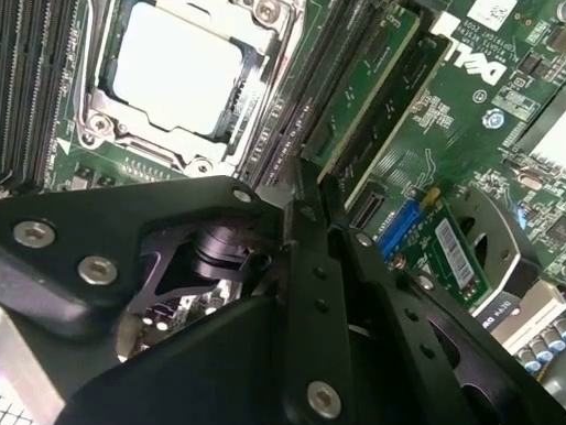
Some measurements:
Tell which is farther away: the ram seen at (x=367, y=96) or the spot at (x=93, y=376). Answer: the ram seen at (x=367, y=96)
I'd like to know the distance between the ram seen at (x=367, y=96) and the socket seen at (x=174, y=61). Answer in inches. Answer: 2.9in
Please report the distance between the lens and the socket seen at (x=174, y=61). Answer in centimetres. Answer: 16.2cm
